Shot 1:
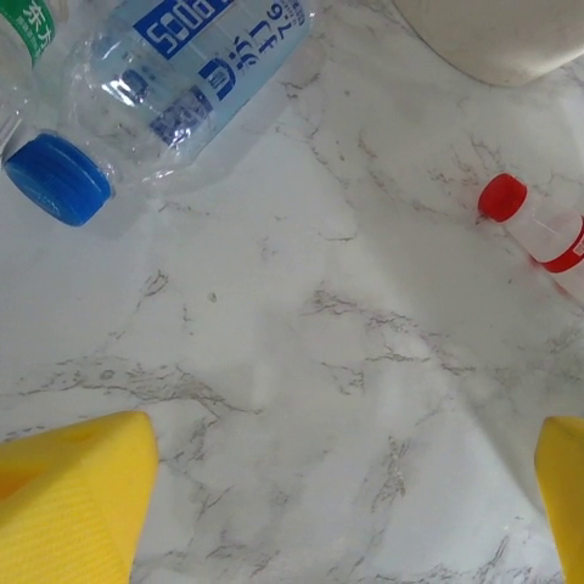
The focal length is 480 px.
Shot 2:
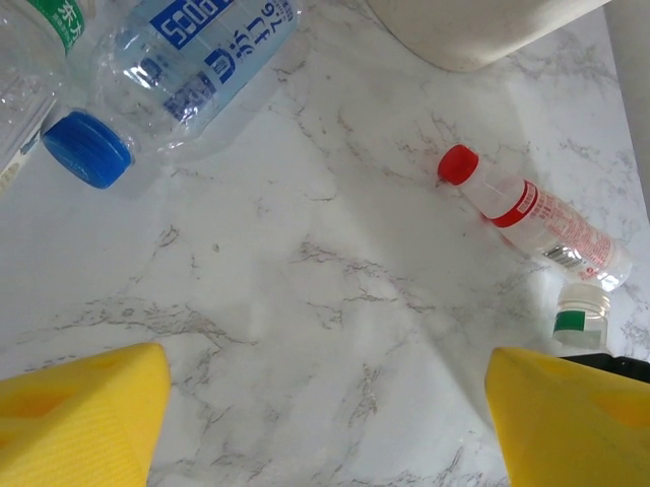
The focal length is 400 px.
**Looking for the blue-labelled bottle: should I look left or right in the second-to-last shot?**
Left

